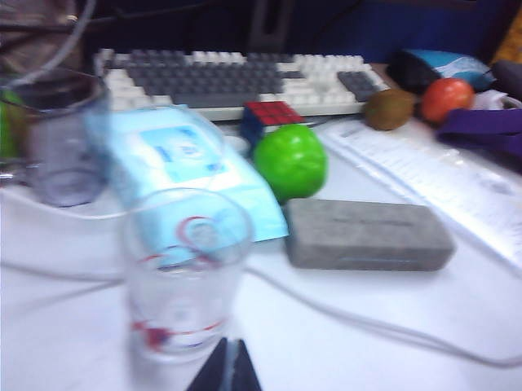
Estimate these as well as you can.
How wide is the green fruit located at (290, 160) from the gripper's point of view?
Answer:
6.4 centimetres.
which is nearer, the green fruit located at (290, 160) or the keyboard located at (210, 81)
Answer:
The green fruit.
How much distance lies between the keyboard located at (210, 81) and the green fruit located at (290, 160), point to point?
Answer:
22.4 centimetres.
